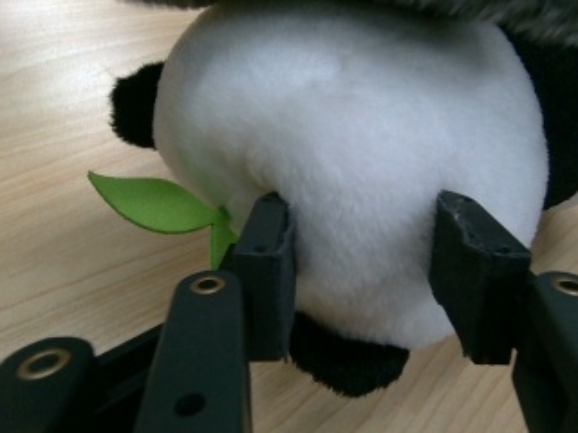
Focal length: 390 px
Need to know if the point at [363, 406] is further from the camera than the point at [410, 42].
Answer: Yep
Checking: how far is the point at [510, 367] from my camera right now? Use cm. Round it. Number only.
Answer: 16
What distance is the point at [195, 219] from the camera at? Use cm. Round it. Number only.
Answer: 12
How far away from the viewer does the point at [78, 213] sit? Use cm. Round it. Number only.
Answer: 17
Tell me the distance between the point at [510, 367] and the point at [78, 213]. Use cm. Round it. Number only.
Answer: 20
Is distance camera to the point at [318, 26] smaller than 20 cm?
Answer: Yep
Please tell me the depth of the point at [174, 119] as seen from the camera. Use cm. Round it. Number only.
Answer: 10
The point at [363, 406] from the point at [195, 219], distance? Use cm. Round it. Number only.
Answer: 9
